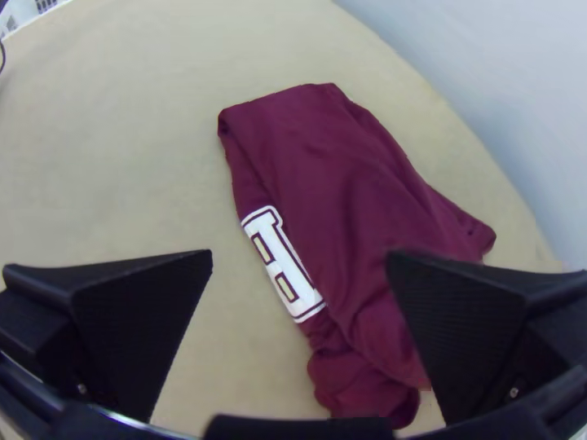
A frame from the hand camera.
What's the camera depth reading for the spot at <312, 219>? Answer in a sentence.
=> The distance between the lens and the spot at <312, 219> is 8.7 inches.
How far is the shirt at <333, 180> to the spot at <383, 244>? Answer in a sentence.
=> From the shirt at <333, 180> to the spot at <383, 244> it is 2.6 inches.
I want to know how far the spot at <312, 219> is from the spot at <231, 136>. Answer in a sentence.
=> As the crow flies, the spot at <312, 219> to the spot at <231, 136> is 4.2 inches.
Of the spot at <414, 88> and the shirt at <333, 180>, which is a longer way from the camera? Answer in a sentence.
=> Comparing the shirt at <333, 180> and the spot at <414, 88>, the more distant object is the spot at <414, 88>.
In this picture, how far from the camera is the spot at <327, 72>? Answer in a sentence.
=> From the lens, the spot at <327, 72> is about 12.9 inches away.
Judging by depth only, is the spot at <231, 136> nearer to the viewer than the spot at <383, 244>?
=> no
